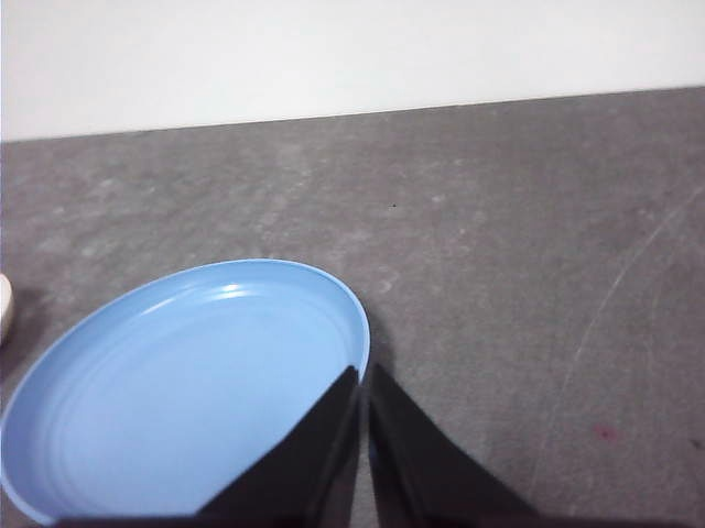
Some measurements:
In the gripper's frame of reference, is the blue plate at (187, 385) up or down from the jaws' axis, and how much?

Down by 0.105 meters

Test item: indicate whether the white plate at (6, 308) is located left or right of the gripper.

Left

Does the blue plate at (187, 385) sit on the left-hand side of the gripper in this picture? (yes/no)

Yes

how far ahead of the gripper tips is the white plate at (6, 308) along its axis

~0.214 meters

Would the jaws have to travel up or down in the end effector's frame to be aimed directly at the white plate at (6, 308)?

Down

